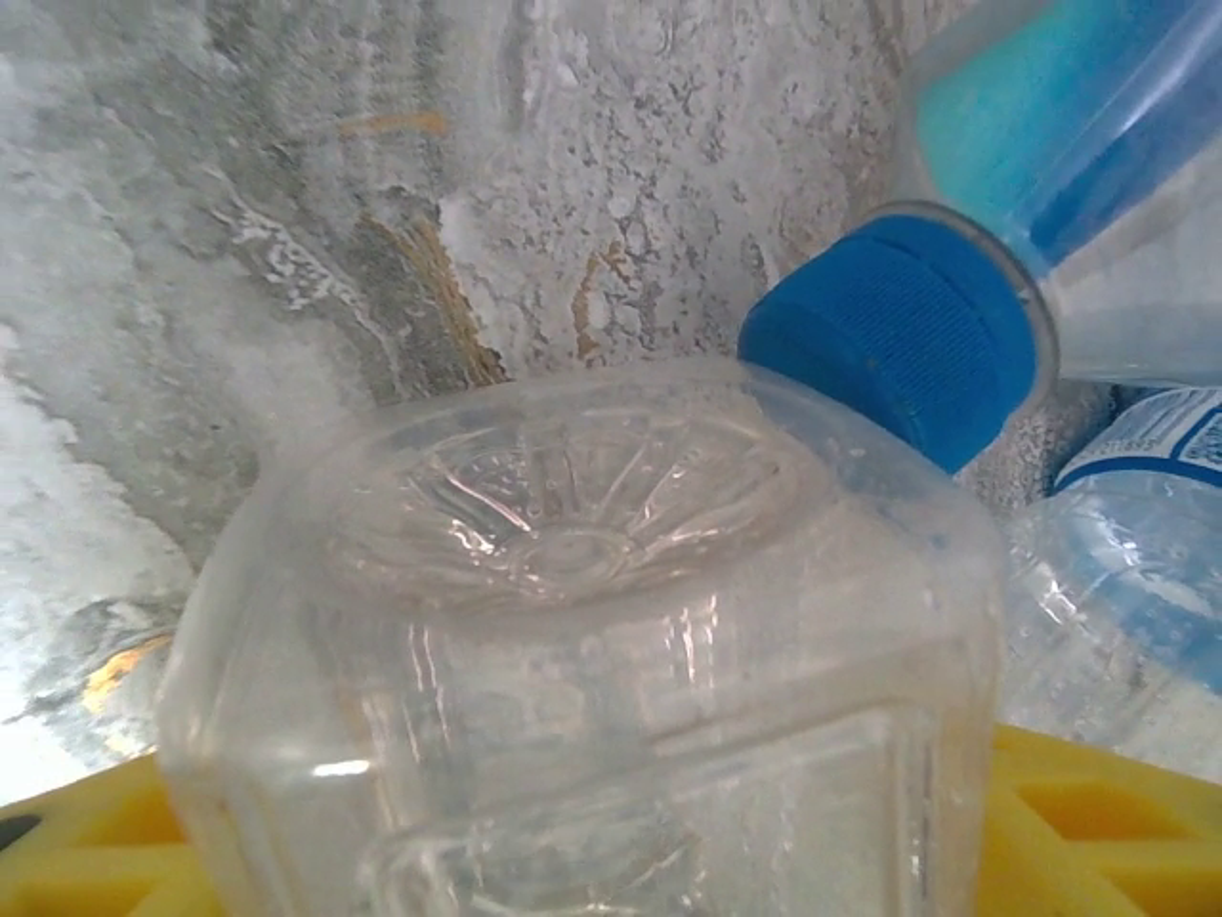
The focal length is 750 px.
- the blue-white cap near (x=905, y=323)_width: 3.1 cm
- the blue-labelled bottle near (x=1041, y=247) depth from viewpoint: 9.4 cm
